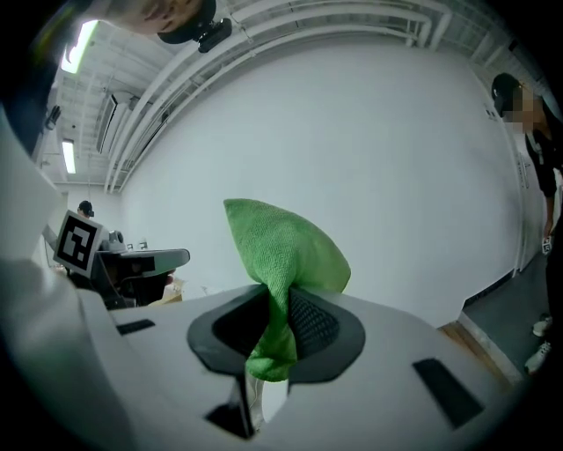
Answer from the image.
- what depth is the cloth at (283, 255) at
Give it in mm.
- Approximately 104 millimetres.
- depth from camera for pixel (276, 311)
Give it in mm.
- Approximately 96 millimetres.
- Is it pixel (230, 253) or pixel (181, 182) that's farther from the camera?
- Pixel (181, 182).
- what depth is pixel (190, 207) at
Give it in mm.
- Approximately 1074 millimetres.
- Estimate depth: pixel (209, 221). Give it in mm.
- Approximately 990 millimetres.
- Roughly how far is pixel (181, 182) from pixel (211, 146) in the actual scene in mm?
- Approximately 496 millimetres.
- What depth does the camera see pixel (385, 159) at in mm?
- Approximately 577 millimetres.
